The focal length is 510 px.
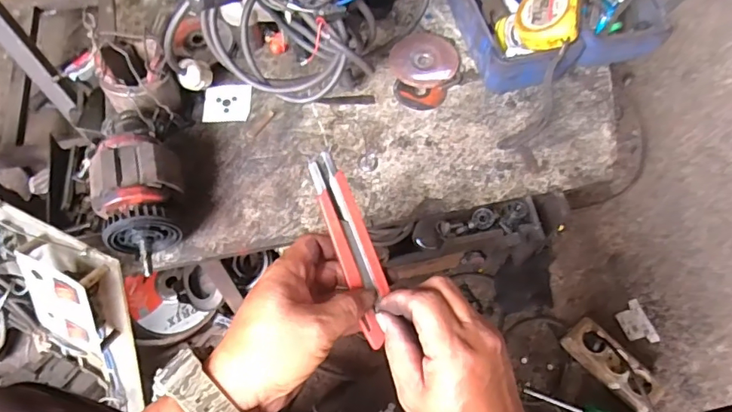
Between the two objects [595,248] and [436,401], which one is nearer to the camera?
[436,401]

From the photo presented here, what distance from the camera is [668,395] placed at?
0.792 meters

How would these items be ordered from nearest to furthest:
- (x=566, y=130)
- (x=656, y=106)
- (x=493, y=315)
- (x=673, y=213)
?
(x=566, y=130), (x=493, y=315), (x=673, y=213), (x=656, y=106)

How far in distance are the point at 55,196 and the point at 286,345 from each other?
1.439 ft

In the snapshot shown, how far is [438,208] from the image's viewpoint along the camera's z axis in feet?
1.989

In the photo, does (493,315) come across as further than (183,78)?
Yes

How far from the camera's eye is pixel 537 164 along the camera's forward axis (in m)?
0.640

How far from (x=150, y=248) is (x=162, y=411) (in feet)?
0.857

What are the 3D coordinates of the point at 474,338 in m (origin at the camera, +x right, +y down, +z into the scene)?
(0.071, 0.087, 0.327)

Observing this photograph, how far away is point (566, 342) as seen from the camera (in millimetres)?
814

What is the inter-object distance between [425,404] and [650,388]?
0.616 m

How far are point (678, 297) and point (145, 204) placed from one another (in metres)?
0.848

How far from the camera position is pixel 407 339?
34.9cm

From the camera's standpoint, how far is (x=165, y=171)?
53.1 centimetres

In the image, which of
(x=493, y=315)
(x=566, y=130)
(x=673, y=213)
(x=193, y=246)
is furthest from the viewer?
(x=673, y=213)

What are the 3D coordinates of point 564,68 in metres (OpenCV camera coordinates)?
(0.246, -0.169, 0.656)

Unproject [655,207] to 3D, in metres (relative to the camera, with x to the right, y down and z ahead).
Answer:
(0.536, 0.005, 0.961)

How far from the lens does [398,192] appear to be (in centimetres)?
61.3

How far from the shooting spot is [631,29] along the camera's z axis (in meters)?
0.677

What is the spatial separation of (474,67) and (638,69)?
1.900ft

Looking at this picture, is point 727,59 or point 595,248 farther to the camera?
point 727,59

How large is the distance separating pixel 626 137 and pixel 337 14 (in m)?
0.753

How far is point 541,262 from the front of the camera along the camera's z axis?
0.885 meters
